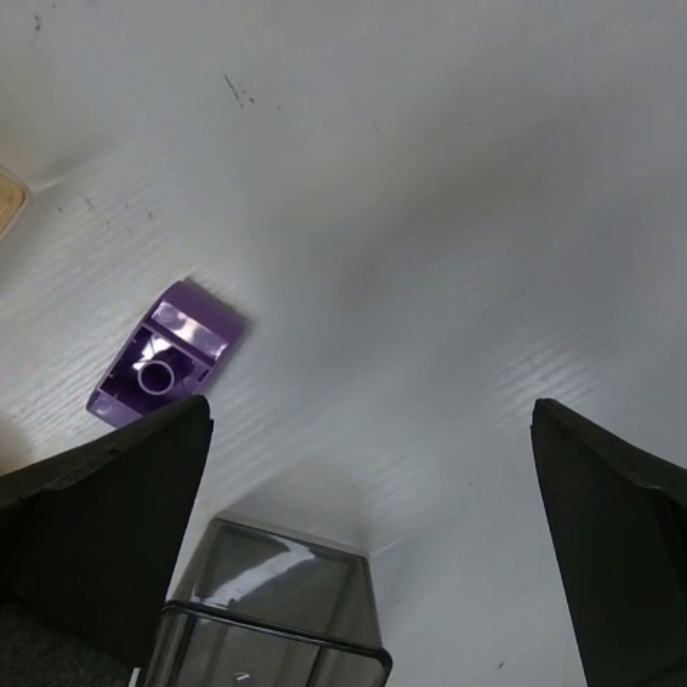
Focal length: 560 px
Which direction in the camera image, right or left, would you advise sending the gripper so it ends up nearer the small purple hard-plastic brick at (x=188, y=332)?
Left.
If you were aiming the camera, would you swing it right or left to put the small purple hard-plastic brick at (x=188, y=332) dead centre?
Left.
